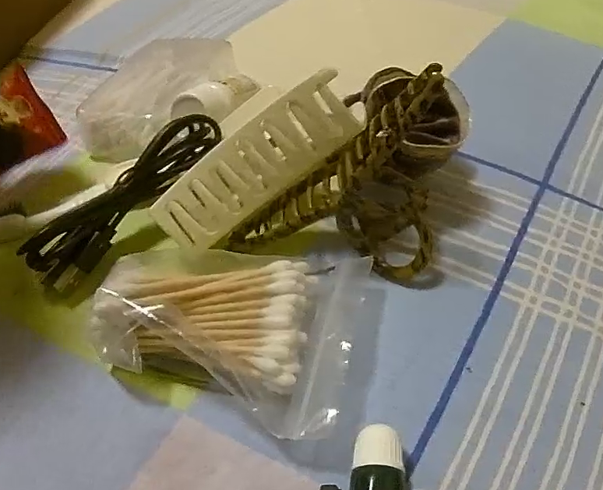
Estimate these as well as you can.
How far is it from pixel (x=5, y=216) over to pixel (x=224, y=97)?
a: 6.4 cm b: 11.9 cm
b
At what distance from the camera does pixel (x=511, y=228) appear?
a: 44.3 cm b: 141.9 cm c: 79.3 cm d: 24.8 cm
d
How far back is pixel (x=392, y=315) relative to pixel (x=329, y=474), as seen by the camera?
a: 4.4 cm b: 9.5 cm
a
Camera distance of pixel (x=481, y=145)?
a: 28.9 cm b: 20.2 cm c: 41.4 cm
a
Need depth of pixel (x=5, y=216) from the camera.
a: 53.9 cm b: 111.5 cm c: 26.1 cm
c
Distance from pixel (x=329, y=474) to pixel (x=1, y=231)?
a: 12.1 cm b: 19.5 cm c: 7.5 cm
b
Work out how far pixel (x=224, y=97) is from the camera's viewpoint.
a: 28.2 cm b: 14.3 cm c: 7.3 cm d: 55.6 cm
a
